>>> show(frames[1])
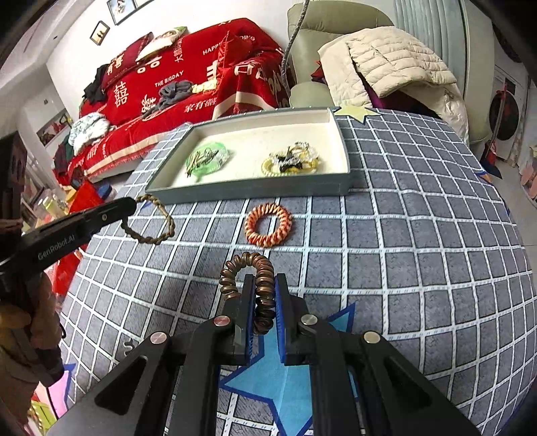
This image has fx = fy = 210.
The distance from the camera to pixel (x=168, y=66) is 1161 mm.
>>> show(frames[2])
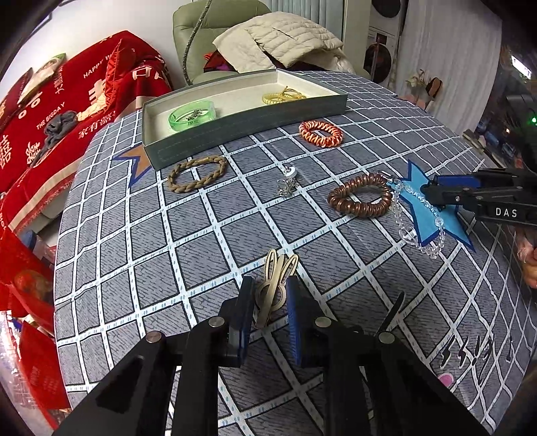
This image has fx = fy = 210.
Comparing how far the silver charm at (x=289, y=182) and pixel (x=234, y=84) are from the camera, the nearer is the silver charm at (x=289, y=182).
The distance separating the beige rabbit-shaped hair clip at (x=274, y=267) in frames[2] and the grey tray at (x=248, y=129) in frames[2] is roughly 172 mm.
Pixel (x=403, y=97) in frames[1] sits 447 mm from the camera.
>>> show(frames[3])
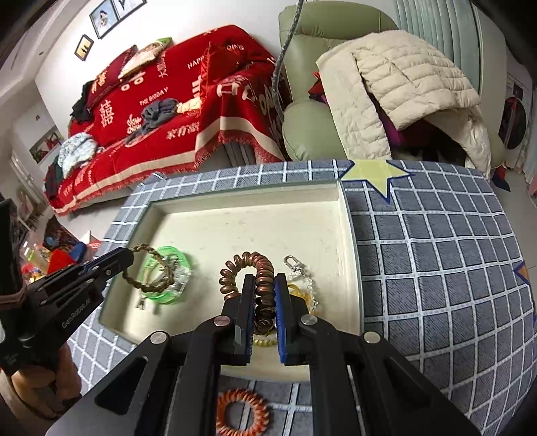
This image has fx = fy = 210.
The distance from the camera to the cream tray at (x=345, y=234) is 209 mm.
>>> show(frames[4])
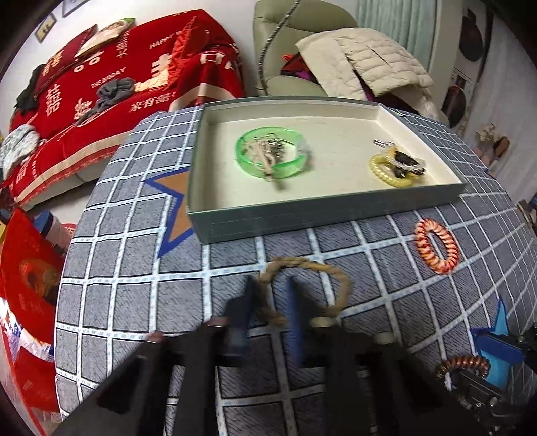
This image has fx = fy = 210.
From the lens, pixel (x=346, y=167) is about 200 mm away.
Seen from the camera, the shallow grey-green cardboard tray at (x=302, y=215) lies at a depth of 139 mm.
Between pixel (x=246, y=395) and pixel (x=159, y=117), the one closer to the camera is pixel (x=246, y=395).
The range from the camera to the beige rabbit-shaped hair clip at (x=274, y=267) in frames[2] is 136 mm.
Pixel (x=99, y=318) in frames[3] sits 181 mm from the camera.
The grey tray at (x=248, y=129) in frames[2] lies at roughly 225 mm from the camera.
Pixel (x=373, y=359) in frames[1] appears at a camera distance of 49 mm.
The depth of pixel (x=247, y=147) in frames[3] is 888 mm.
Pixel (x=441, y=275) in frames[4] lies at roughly 128 mm from the camera.
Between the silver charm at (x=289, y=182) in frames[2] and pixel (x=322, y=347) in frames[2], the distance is 140 mm.
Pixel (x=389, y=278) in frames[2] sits 128 mm from the camera.
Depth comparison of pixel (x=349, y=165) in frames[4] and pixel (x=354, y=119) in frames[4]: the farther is pixel (x=354, y=119) in frames[4].
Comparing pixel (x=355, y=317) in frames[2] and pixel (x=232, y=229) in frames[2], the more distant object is pixel (x=232, y=229) in frames[2].
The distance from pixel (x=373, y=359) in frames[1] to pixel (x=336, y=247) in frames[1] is 152 mm.
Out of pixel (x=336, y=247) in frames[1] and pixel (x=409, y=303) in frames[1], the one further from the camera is pixel (x=336, y=247) in frames[1].
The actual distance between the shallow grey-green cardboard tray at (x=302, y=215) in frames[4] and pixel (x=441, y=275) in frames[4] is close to 133 mm.
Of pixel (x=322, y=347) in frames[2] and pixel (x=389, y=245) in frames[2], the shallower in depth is pixel (x=322, y=347) in frames[2].
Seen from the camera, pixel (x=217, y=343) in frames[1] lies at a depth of 65 mm.
